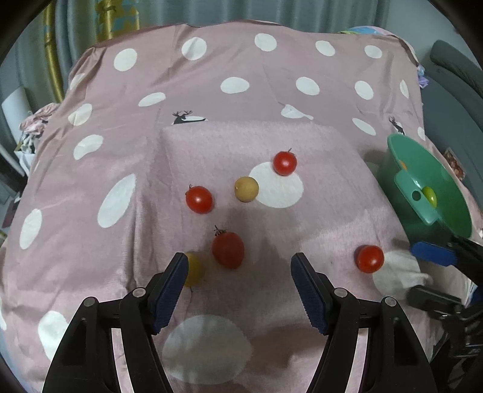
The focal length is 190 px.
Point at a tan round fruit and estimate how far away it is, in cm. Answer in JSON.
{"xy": [245, 186], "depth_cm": 19.1}
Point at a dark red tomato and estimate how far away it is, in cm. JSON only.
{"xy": [369, 259], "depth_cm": 14.3}
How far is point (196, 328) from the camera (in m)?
0.125
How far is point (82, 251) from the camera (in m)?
0.147
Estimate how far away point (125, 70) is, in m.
0.323
